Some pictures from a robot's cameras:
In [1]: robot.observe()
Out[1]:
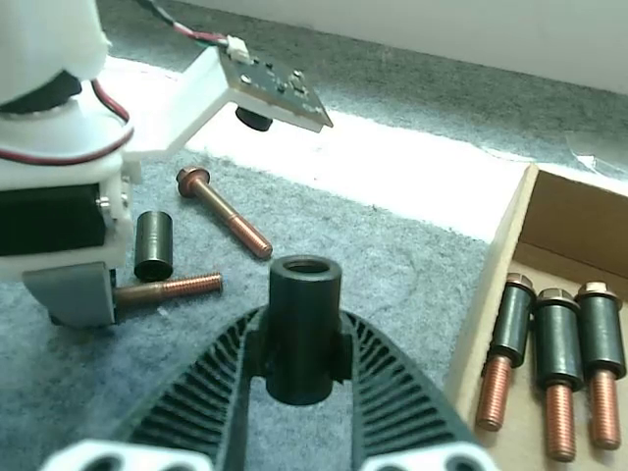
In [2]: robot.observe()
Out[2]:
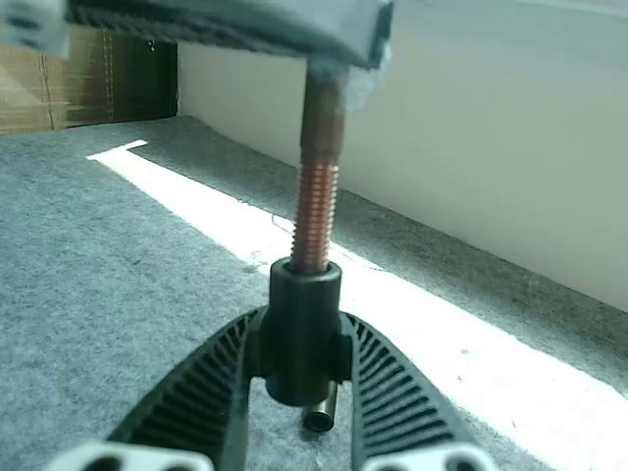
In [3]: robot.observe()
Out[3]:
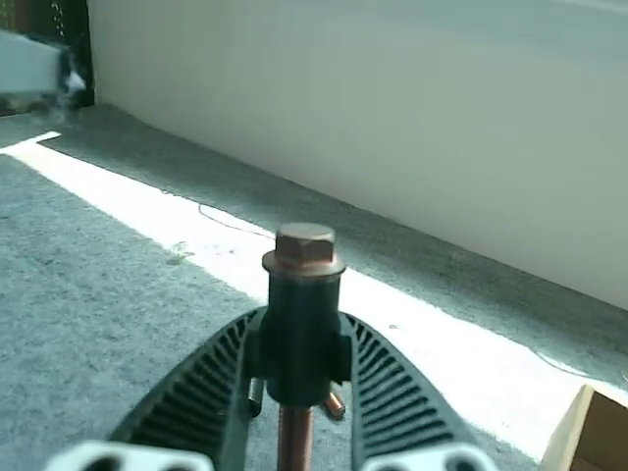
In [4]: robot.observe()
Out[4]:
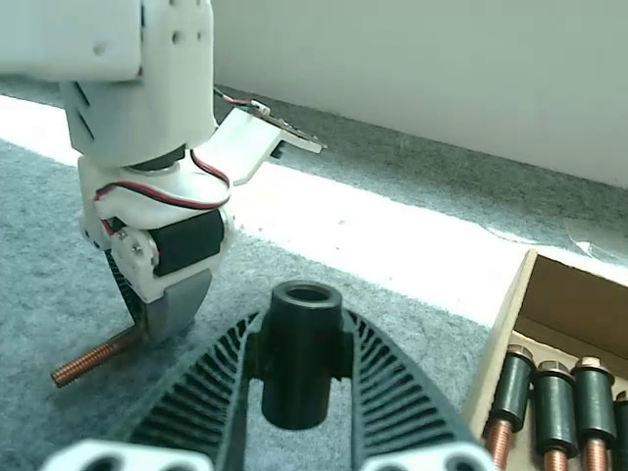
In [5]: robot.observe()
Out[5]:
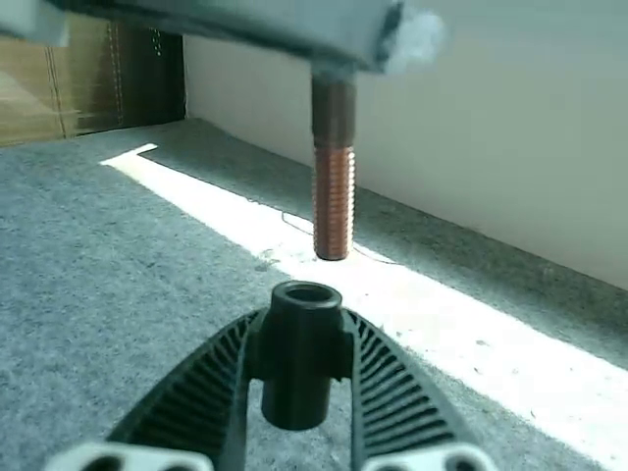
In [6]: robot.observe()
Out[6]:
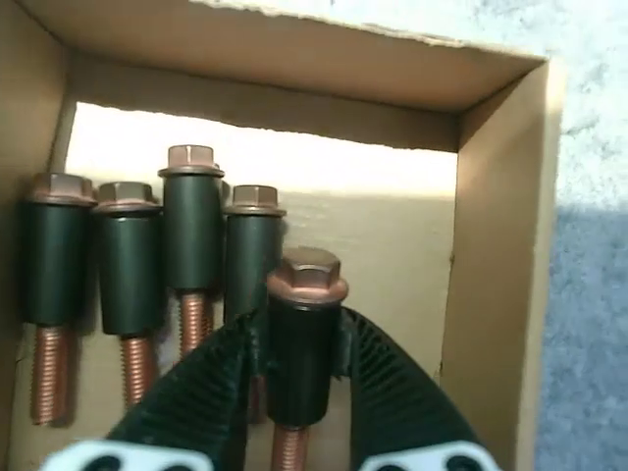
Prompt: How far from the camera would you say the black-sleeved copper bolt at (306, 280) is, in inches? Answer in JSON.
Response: {"estimate_in": 4.4}

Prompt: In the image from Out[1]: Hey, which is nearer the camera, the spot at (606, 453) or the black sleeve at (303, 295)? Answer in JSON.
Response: {"estimate": "black sleeve at (303, 295)"}

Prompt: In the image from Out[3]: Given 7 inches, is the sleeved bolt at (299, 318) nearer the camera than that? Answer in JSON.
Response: {"estimate": true}

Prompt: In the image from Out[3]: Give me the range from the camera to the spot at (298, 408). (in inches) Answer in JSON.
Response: {"estimate_in": 4.5}

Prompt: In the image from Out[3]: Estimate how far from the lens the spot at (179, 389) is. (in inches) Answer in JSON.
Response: {"estimate_in": 3.4}

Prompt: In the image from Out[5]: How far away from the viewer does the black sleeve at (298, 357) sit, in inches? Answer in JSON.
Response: {"estimate_in": 4.5}

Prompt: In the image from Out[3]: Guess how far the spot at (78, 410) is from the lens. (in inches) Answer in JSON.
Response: {"estimate_in": 9.6}

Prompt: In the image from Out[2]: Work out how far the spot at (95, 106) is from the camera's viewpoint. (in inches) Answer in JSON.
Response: {"estimate_in": 26.9}

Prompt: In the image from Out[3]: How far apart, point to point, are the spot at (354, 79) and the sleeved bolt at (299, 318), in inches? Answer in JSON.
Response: {"estimate_in": 16.8}

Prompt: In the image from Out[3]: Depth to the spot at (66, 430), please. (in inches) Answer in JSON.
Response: {"estimate_in": 9.2}

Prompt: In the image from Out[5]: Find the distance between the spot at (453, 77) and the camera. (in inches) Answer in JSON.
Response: {"estimate_in": 18.3}

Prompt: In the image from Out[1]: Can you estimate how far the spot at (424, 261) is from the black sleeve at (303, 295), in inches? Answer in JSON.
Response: {"estimate_in": 5.6}

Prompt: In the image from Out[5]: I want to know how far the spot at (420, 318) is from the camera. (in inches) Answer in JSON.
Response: {"estimate_in": 14.0}

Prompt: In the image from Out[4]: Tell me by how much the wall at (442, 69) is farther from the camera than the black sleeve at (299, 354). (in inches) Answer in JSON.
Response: {"estimate_in": 12.1}

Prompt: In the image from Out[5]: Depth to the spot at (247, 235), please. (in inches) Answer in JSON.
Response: {"estimate_in": 17.5}

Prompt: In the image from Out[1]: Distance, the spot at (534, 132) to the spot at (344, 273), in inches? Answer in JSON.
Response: {"estimate_in": 7.9}

